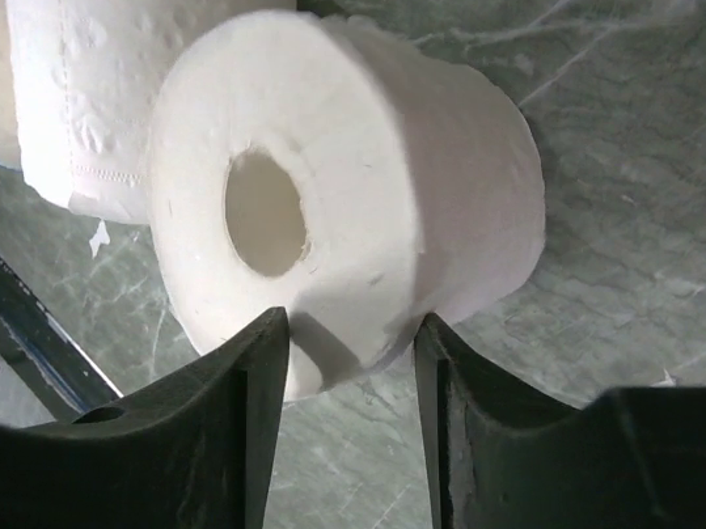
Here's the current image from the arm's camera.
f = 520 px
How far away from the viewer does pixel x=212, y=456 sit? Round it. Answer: It's 8 cm away.
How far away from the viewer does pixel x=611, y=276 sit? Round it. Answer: It's 21 cm away.
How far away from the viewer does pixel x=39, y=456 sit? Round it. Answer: It's 4 cm away.
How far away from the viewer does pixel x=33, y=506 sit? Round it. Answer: It's 4 cm away.
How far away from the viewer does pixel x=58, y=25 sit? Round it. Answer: It's 17 cm away.
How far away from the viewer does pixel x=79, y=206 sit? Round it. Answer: It's 20 cm away.
